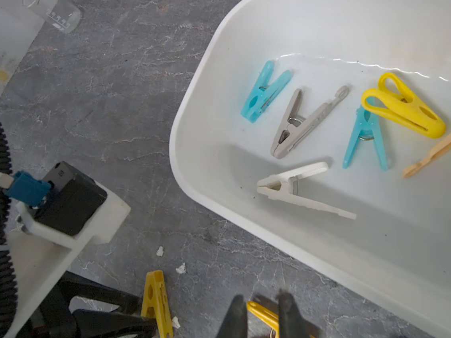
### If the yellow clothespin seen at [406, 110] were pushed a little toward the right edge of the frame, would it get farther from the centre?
yes

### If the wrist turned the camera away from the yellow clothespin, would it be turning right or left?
left

